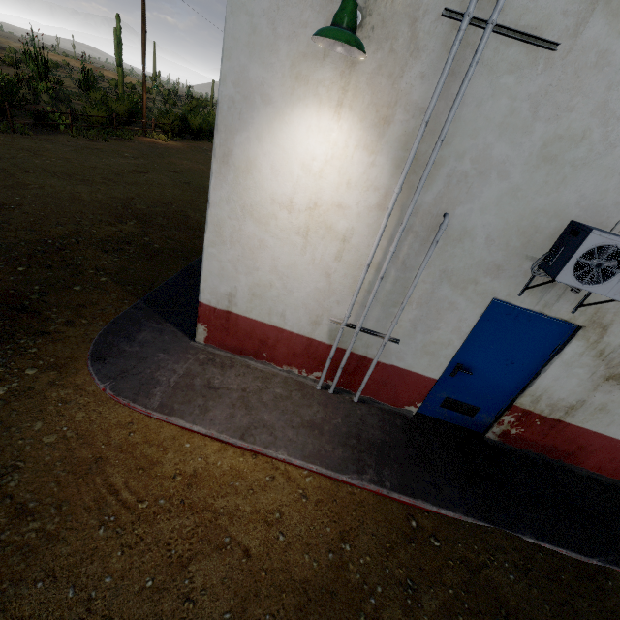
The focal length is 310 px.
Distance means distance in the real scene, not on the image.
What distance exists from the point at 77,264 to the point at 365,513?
6.35 meters

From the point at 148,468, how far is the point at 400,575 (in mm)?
2757

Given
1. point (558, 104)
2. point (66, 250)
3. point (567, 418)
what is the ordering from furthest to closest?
point (66, 250) → point (567, 418) → point (558, 104)

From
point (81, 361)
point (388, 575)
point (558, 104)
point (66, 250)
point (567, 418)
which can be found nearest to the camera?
point (558, 104)

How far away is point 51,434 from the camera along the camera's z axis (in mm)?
3238

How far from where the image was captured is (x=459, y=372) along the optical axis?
4414 millimetres

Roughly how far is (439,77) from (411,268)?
6.11 ft

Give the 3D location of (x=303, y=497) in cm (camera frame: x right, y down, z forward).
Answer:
(-7, 207, 343)

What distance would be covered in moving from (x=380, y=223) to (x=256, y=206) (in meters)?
1.47

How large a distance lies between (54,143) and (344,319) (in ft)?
49.7

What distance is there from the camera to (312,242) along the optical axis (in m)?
3.78

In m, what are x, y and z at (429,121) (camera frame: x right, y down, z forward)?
(1.15, -1.82, 2.99)

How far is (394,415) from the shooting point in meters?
4.74

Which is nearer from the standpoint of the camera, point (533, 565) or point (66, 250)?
point (533, 565)

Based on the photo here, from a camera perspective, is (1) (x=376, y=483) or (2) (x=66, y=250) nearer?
(1) (x=376, y=483)

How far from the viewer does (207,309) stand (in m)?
4.54

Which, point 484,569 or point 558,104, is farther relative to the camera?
point 484,569

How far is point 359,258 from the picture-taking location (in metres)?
3.77

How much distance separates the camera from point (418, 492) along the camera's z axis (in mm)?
3779

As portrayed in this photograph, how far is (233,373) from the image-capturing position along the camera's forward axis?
4.57m

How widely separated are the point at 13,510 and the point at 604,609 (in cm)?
582

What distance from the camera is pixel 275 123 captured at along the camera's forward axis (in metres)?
3.22

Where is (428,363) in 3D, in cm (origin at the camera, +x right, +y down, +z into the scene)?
(166, 75, 435)
